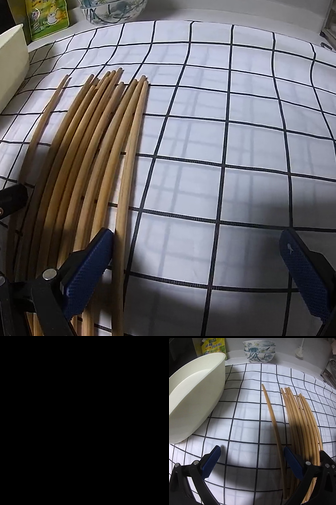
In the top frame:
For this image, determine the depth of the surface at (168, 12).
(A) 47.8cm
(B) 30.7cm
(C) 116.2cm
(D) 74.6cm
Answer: (B)
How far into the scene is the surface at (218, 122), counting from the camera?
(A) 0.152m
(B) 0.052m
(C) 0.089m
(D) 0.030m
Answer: (A)
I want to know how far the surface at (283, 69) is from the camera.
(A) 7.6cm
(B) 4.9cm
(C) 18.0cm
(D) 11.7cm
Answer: (C)
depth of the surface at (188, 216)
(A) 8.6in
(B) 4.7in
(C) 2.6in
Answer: (B)
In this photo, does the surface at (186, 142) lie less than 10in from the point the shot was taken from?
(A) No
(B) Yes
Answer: (B)
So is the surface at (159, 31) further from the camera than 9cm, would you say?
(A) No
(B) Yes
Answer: (B)
